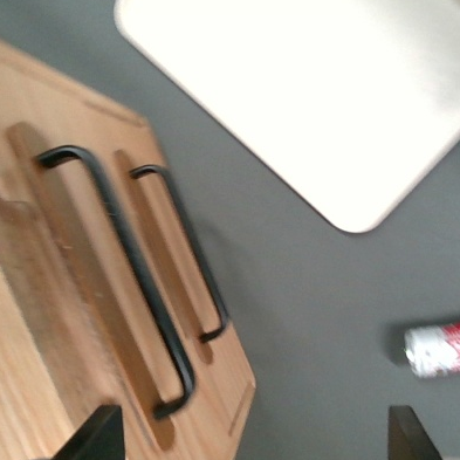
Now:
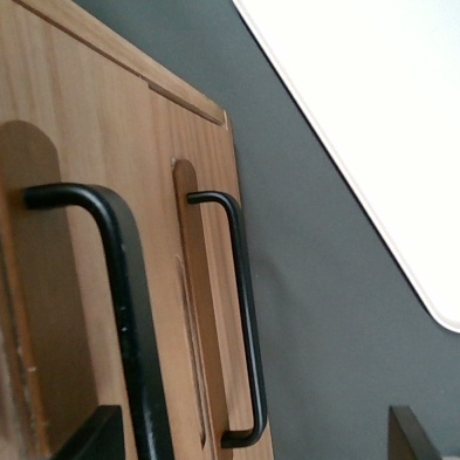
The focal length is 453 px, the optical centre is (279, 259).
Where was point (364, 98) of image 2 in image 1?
[241, 81]
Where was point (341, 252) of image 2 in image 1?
[257, 199]
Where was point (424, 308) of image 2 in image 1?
[328, 222]
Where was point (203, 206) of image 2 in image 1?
[144, 181]
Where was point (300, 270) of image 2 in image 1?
[231, 222]
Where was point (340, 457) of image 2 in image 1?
[302, 356]
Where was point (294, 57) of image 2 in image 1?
[182, 64]
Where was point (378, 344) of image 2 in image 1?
[304, 260]
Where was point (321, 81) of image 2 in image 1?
[206, 77]
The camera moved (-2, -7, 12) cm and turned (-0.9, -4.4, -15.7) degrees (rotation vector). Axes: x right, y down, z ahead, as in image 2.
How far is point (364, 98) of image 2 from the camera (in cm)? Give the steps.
Same point in image 1: (241, 81)
Lens distortion: small
With the camera's turn undone = (241, 81) rotated by (0.9, 4.4, 15.7) degrees = (326, 74)
Shift in x = 326 − 364 = -38 px
Pixels from centre = 326 − 279 = 47 px
Depth = (focal length × move right − pixels from centre × move ahead) / shift = (453 × (-2) − 47 × 12) / (-38) = (-906 − 564) / (-38) = -1470 / (-38) = 38.7 cm
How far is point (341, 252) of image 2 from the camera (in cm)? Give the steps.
Same point in image 1: (257, 199)
Lens distortion: small
With the camera's turn undone = (257, 199) rotated by (0.9, 4.4, 15.7) degrees = (309, 193)
Shift in y = 193 − 252 = -59 px
Pixels from centre = 193 − 259 = -66 px
Depth = (focal length × move down − pixels from centre × move ahead) / shift = (453 × (-7) − (-66) × 12) / (-59) = (-3171 − (-792)) / (-59) = -2379 / (-59) = 40.3 cm
